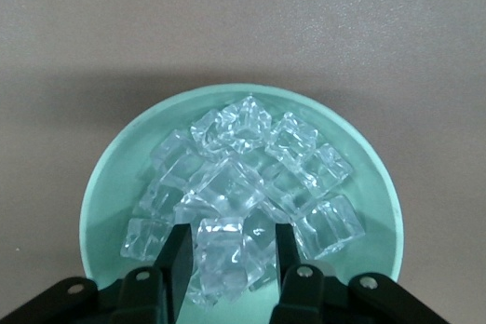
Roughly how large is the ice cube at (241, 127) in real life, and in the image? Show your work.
True size ≈ 2.7 cm
Endpoints: (219, 138), (269, 114)
Size in pixels = √((269 − 219)² + (138 − 114)²) = 55 px
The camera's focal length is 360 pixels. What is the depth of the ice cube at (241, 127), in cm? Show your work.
Distance = focal length × true size / size in pixels = 360 × 2.7 / 55 = 17.7 cm
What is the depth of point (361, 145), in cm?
14.1
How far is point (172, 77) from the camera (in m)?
0.194
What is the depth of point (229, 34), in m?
0.190
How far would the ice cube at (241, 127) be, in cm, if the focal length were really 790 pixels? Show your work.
Distance = focal length × true size / size in pixels = 790 × 2.7 / 55 = 38.8 cm
